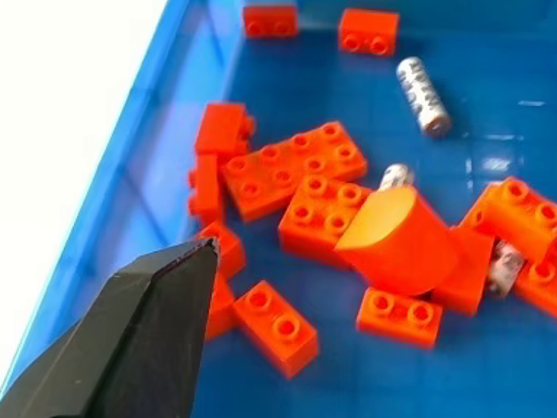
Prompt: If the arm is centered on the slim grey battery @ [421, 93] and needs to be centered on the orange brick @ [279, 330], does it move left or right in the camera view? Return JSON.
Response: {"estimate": "left"}

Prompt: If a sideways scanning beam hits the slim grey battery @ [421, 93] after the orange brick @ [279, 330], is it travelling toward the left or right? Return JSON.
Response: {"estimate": "right"}

